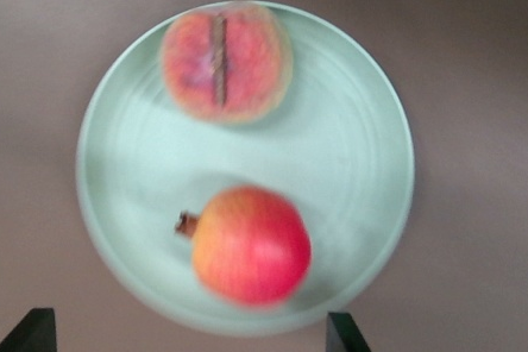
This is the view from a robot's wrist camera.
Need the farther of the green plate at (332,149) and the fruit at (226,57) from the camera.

green plate

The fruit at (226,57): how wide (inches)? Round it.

3

